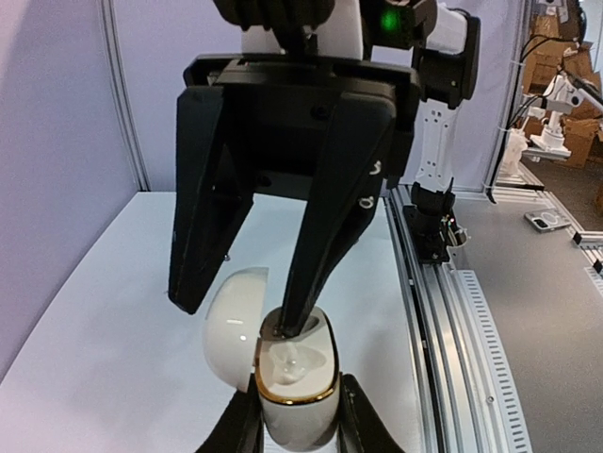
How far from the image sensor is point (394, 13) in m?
0.177

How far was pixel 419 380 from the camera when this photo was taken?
410mm

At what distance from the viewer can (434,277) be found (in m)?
0.577

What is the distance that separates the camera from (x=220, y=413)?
0.380m

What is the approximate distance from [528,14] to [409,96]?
79.0 cm

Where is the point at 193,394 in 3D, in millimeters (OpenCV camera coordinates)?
(-152, 247, 402)

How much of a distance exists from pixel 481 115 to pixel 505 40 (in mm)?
211

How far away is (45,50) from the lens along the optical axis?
1.483ft

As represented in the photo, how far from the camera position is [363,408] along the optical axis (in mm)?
73

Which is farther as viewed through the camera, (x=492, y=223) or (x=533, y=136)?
(x=533, y=136)

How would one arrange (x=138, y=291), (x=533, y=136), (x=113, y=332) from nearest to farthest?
(x=113, y=332)
(x=138, y=291)
(x=533, y=136)

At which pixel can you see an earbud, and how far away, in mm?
(286, 363), 74 mm

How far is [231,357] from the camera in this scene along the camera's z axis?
0.241ft

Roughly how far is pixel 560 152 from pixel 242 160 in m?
1.480

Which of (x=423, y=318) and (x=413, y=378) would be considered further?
(x=423, y=318)

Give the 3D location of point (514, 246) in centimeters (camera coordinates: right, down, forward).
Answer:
(50.7, 5.7, 63.5)

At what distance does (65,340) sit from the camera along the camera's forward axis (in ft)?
1.486

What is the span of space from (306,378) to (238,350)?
18 millimetres
